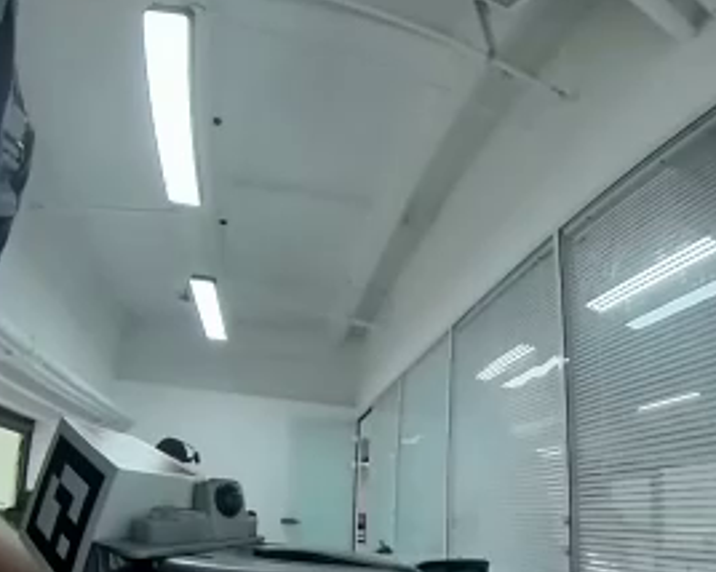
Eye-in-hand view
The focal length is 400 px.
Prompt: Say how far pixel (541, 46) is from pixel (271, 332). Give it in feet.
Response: About 14.4 ft.

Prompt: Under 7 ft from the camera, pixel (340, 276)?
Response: No

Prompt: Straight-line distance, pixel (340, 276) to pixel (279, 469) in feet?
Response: Straight line: 7.9 ft.

